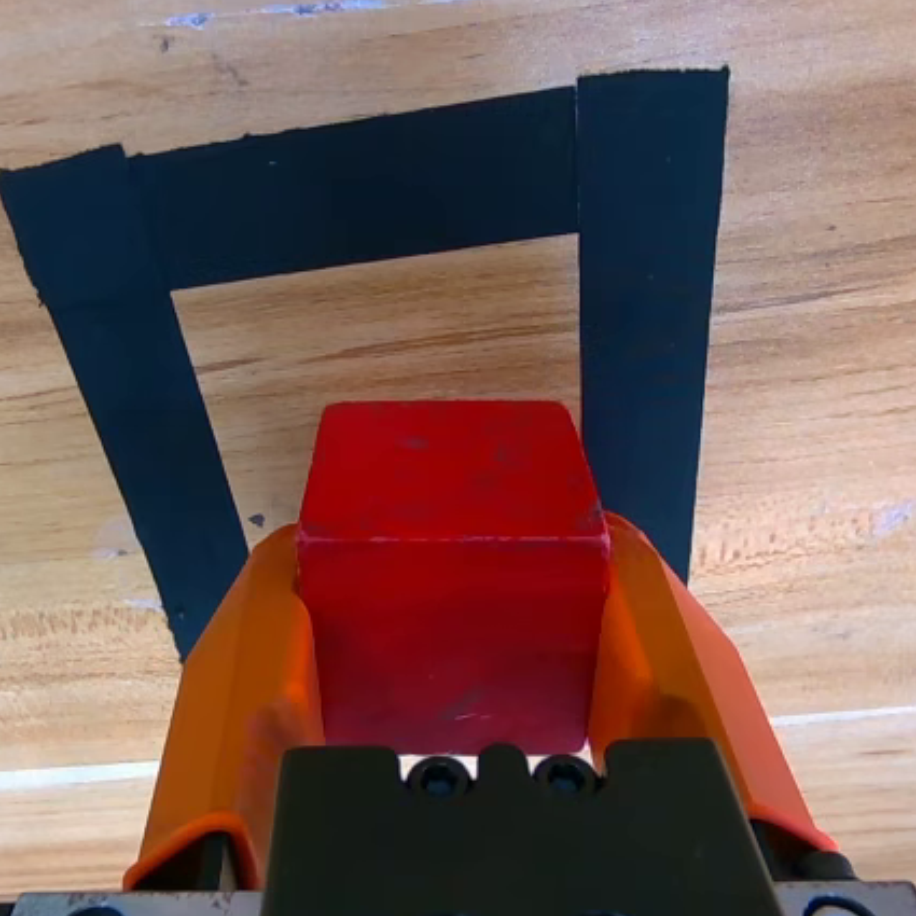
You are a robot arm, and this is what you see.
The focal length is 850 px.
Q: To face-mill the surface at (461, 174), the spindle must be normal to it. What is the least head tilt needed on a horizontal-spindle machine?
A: 90 deg.
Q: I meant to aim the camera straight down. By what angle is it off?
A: 32 deg.
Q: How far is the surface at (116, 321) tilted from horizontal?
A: 1 deg.
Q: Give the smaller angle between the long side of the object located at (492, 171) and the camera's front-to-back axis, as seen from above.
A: 87 deg.
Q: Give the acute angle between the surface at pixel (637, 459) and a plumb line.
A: 90 deg.
